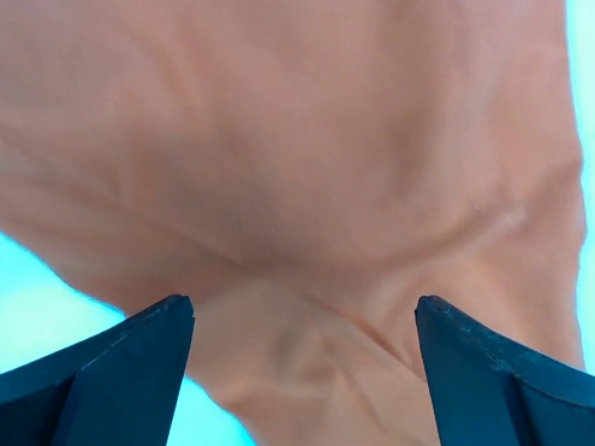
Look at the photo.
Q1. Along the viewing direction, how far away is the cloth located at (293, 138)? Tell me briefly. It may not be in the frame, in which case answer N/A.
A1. I'd estimate 168mm.

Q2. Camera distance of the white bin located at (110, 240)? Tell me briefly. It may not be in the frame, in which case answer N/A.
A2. N/A

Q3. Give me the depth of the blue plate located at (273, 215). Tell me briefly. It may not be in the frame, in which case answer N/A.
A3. N/A

